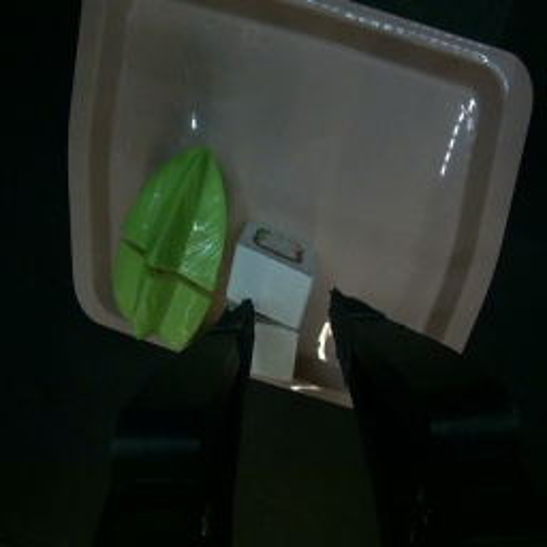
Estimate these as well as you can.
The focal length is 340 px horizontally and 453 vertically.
Is the white roll at (278,306) less than 10in from the camera? True or false? Answer: True
distance from camera to the plate at (407,161) (inches)? Reply in plain English. Answer: I'd say 7.1in.
Measure the straight-line distance from the white roll at (278,306) to the plate at (407,161). Measure in inches. Reply in plain English. Answer: Roughly 3.6in.
What depth would a depth sensor at the camera report for point (411,251) (inches)? Reply in plain English. Answer: Approximately 7.4in.
